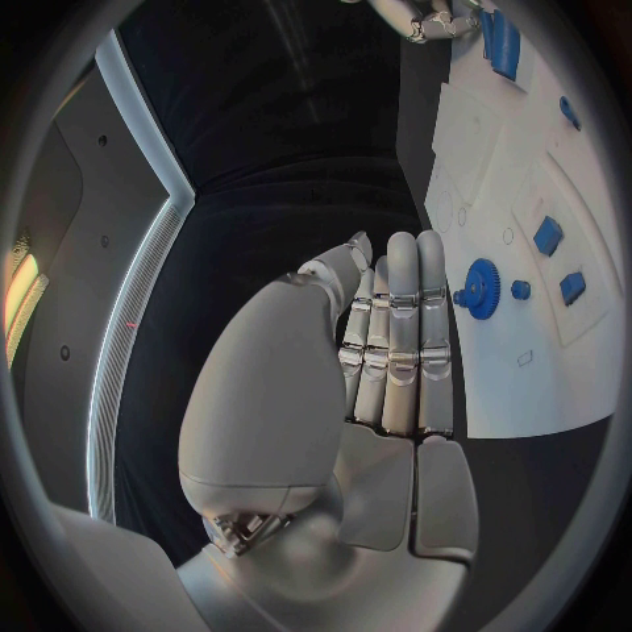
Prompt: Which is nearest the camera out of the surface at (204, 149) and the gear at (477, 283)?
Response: The gear at (477, 283).

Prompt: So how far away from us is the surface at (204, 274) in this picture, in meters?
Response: Roughly 0.829 m.

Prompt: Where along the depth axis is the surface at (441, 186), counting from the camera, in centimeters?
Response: Roughly 24.8 cm.

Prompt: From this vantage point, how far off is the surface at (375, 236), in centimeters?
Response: Roughly 61.0 cm.

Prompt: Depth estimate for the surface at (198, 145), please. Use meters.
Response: Roughly 1.050 m.

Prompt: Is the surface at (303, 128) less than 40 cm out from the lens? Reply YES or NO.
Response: NO.

